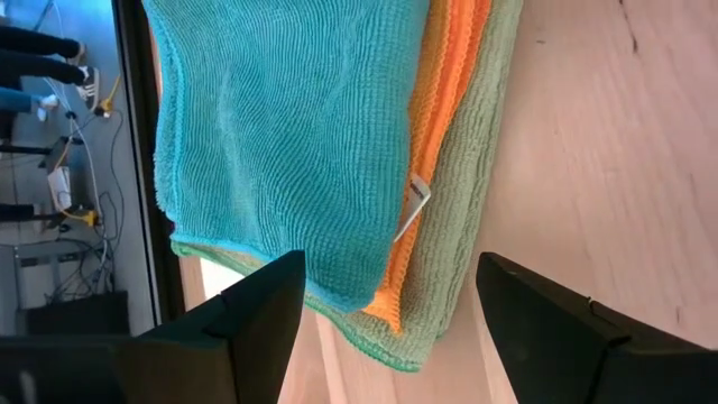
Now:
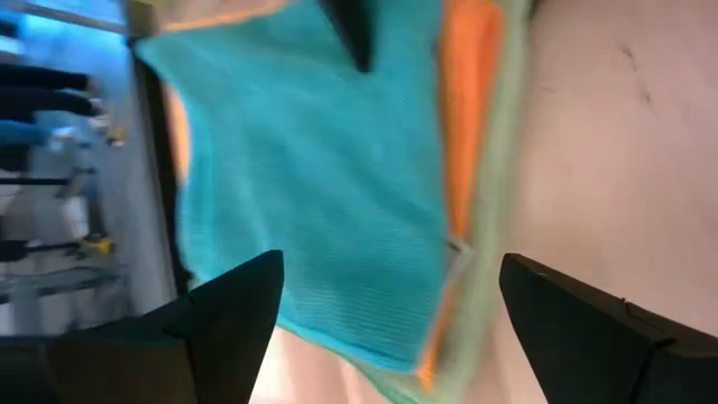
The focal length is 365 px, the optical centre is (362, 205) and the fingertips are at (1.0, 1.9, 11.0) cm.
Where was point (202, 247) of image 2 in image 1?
[171, 184]
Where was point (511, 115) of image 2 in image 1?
[502, 60]
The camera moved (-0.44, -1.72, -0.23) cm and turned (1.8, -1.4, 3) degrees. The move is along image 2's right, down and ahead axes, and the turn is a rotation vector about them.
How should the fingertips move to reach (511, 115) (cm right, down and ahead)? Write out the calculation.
Match in image 1: (502, 60)
Lens distortion: small
Without the rotation = (502, 60) rotated by (-1.8, 1.4, -3) degrees = (503, 65)
Parallax in y = 65 - 115 = -50 px
Pixels from centre = 65 - 205 = -140 px
Depth = (focal length × move down - pixels from centre × move ahead) / parallax = (365 × (-1.72) - (-140) × (-0.23)) / (-50) = (-627.8 - 32.2) / (-50) = -660 / (-50) = 13.2 cm
Right of the camera = (x - centre x) × depth / focal length = (511 - 362) × 13.2 / 365 = 5.4 cm
Down from the camera = (y - centre y) × depth / focal length = (115 - 205) × 13.2 / 365 = -3.3 cm
From the fingertips = (right, down, depth) - fingertips = (5.4, -3.3, 13.2) - (1.0, 1.9, 11.0) = (4.4, -5.2, 2.2) cm
Would the fingertips close on that exact spot? no
